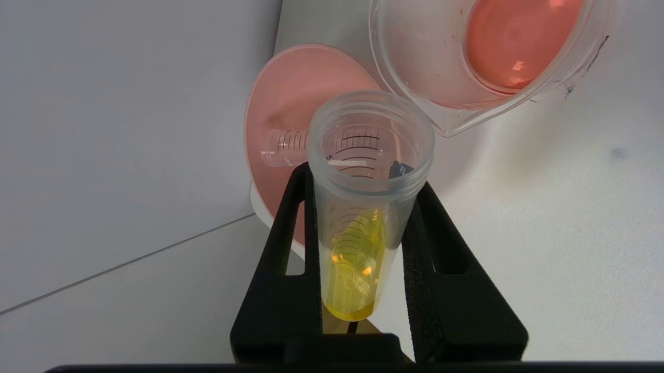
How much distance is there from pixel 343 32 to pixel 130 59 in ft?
0.544

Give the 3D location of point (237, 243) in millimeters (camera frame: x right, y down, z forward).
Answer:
(-126, 82, 465)

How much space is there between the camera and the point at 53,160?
24.4cm

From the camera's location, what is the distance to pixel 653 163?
175 mm

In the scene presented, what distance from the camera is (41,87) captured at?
0.216m

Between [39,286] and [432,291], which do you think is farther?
[39,286]

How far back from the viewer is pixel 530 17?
192 millimetres

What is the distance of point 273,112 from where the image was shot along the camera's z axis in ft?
0.918

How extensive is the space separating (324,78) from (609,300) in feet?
0.795

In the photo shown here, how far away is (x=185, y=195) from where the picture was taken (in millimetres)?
352

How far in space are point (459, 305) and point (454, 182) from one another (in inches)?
7.66

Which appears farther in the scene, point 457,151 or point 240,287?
point 240,287

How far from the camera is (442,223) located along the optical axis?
93 millimetres

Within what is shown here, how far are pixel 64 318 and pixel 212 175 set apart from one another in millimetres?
192

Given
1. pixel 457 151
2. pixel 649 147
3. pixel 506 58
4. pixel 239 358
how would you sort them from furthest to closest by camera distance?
pixel 457 151 > pixel 506 58 > pixel 649 147 > pixel 239 358

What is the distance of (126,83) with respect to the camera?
0.253 metres

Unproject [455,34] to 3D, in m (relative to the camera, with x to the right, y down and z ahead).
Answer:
(0.083, -0.098, 0.217)

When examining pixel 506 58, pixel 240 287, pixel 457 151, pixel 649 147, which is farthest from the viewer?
pixel 240 287

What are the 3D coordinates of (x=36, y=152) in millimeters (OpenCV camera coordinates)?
(-206, -22, 233)

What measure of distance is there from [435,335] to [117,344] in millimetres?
441

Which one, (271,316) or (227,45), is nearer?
(271,316)

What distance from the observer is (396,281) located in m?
0.312

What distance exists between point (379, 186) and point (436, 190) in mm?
186
